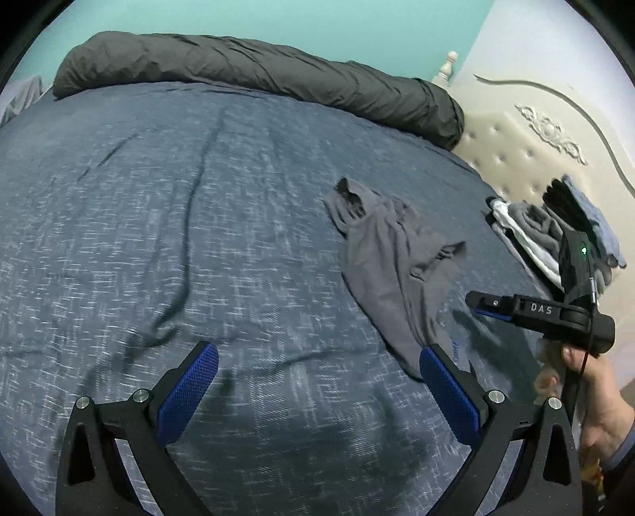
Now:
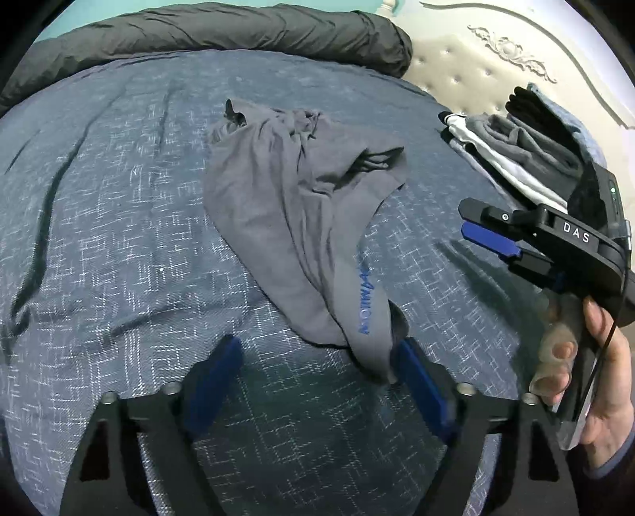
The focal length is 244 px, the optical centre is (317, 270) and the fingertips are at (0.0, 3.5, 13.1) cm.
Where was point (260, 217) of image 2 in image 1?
[387, 292]
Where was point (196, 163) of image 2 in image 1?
[327, 233]
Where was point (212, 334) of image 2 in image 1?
[357, 369]
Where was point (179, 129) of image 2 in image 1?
[300, 192]
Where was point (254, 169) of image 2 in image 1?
[381, 254]
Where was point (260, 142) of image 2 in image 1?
[383, 232]
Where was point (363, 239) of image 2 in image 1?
[439, 314]
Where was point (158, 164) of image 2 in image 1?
[297, 226]
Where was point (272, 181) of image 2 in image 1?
[394, 266]
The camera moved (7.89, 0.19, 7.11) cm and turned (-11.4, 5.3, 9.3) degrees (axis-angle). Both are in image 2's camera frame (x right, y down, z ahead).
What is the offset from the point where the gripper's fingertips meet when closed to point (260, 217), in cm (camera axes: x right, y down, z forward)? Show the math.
In image 1: (387, 292)
Lens distortion: small
Without the rotation = (387, 292) rotated by (11.4, -5.3, -9.3) degrees = (362, 234)
Disparity in x = 362 - 260 = 102 px
Pixels from centre = 362 - 317 = 45 px
Depth = (focal length × move right - pixels from centre × move ahead) / disparity = (244 × 7.89 - 45 × 7.11) / 102 = (1925.16 - 319.95) / 102 = 1605.21 / 102 = 15.7 cm
Right of the camera ≈ -3.9 cm
Down from the camera ≈ -3.6 cm
Offset = (right, down, depth) - fingertips = (-3.9, -3.6, 15.7) - (0.0, 3.5, 13.1) = (-3.9, -7.1, 2.6) cm
Would closing now pinch that exact spot? no
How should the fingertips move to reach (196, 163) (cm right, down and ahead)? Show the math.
In image 1: (327, 233)
Lens distortion: too large to triangulate
Depth by eye ≈ 17.3 cm
Right of the camera ≈ -10.2 cm
Down from the camera ≈ -9.0 cm
Offset = (right, down, depth) - fingertips = (-10.2, -9.0, 17.3) - (0.0, 3.5, 13.1) = (-10.2, -12.5, 4.2) cm
Would closing now pinch that exact spot? no
